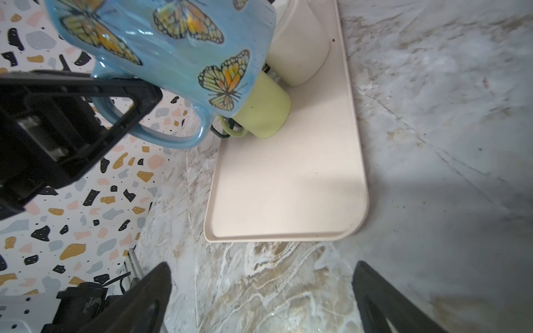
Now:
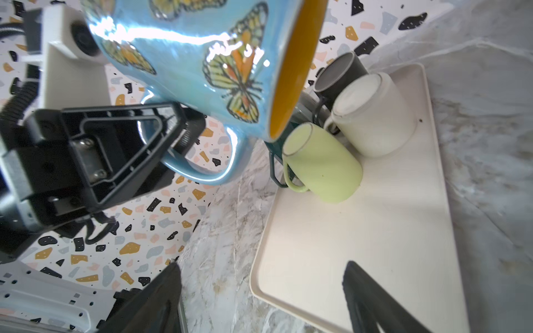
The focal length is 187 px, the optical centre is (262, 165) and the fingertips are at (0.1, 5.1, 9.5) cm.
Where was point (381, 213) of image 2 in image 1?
[307, 130]
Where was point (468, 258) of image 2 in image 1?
[368, 140]
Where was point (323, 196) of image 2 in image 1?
[261, 133]
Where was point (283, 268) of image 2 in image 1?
[233, 209]
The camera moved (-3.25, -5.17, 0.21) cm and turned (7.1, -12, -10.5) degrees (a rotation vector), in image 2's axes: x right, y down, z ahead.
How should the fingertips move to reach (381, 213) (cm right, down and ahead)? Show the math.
Match in image 1: (307, 130)
Lens distortion: small, but non-square pixels can throw off triangulation
Depth ≈ 22.8 cm
Right of the camera ≈ 14.5 cm
Down from the camera ≈ 5.5 cm
Offset = (right, down, depth) − fingertips = (14.5, 5.5, 22.8) − (0.1, 5.1, 9.5) = (14.4, 0.4, 13.3) cm
Between the fingers? no
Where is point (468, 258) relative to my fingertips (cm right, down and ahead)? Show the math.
Match in image 1: (368, 140)
Lens distortion: small, but non-square pixels can throw off triangulation
Depth ≈ 15.6 cm
Right of the camera ≈ 17.3 cm
Down from the camera ≈ 7.3 cm
Offset = (right, down, depth) − fingertips = (17.3, 7.3, 15.6) − (0.1, 5.1, 9.5) = (17.2, 2.2, 6.1) cm
Between the fingers? no
